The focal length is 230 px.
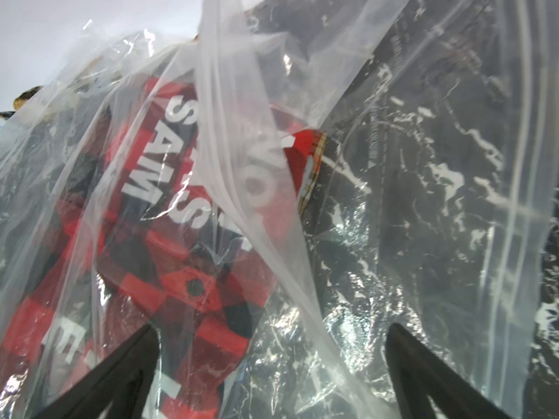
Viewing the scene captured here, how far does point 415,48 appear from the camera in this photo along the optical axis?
0.303 meters

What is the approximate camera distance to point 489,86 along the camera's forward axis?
275 millimetres

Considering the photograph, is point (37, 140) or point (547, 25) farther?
point (37, 140)

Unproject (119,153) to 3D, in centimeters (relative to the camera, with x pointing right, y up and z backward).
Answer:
(-13.9, 4.6, -19.8)

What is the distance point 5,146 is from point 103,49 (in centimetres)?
24.4

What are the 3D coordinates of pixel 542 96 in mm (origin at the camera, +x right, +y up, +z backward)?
(287, 116, -263)

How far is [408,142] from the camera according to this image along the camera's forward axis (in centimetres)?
27.3

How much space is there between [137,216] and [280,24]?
1.102 feet

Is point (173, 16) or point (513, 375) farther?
point (173, 16)

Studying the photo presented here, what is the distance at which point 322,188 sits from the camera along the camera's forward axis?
0.907ft

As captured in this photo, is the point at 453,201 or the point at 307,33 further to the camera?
the point at 307,33

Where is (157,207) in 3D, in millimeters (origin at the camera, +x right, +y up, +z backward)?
(-98, 1, -185)

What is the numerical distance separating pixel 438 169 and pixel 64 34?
530 millimetres

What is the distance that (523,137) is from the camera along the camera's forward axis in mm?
255

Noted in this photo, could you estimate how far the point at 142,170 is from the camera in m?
0.191

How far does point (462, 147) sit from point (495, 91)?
0.078 meters

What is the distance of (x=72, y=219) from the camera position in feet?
0.644

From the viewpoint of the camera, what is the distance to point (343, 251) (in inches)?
10.05

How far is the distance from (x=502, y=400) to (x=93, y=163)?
1.320 ft

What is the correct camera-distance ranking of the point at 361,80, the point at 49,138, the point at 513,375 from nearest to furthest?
the point at 513,375 < the point at 361,80 < the point at 49,138

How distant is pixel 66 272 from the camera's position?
0.188m

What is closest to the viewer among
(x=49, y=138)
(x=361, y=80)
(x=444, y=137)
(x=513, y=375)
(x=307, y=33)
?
(x=513, y=375)

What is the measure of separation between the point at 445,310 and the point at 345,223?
0.117 m
